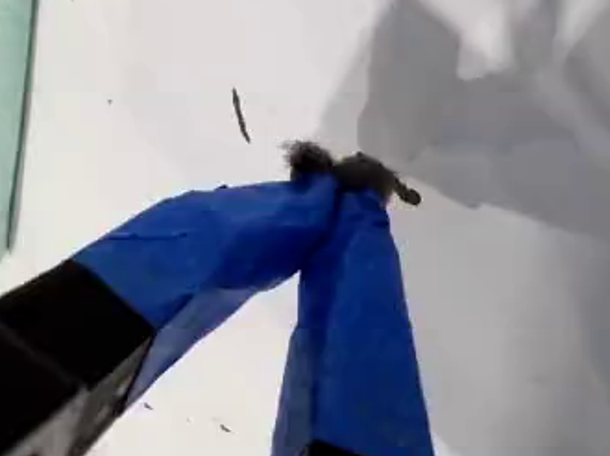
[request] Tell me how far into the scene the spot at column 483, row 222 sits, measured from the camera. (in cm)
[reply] 18.4 cm.
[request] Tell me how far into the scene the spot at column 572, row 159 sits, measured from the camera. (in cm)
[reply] 16.6 cm.
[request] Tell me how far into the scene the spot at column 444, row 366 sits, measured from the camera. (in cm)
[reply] 20.3 cm.
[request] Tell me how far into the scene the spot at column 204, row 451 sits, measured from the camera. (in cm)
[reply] 28.9 cm.
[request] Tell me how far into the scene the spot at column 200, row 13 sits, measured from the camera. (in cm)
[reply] 23.1 cm.
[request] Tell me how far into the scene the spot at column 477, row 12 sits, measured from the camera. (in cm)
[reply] 17.3 cm.
